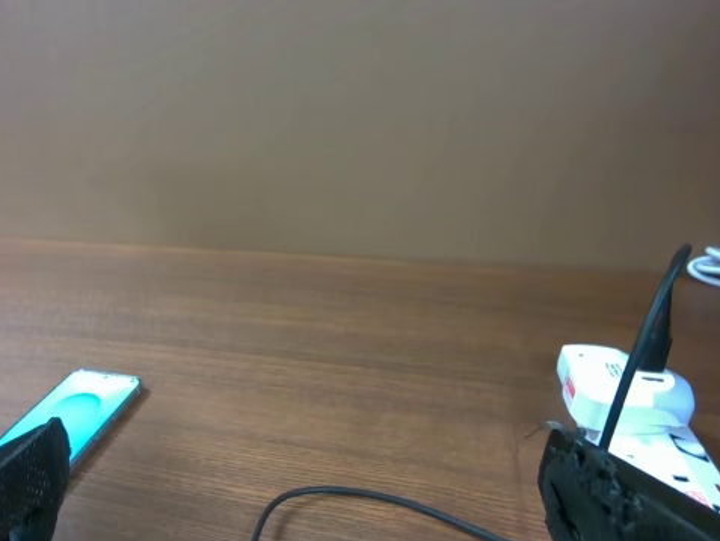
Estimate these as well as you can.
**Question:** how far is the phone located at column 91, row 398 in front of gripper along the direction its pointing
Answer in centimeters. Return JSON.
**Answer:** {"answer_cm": 23.5}

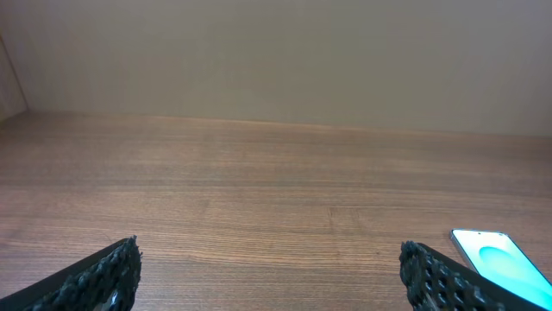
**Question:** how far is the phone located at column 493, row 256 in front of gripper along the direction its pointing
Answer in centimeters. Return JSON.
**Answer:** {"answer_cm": 16.4}

